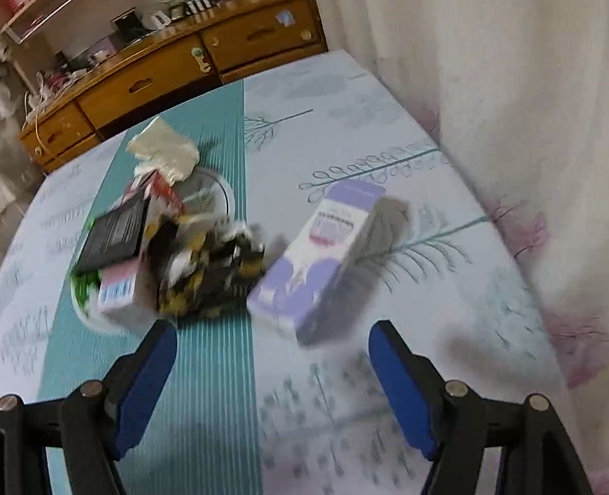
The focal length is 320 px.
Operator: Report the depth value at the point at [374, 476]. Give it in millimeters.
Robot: Roughly 131 millimeters.
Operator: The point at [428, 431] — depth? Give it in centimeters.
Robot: Roughly 7 centimeters.
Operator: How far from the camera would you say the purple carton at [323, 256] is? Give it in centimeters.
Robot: Roughly 18 centimeters.
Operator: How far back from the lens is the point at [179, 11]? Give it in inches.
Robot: Roughly 37 inches.
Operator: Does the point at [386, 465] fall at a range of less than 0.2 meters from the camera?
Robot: Yes.
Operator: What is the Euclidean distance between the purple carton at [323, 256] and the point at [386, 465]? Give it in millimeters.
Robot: Roughly 123 millimeters.
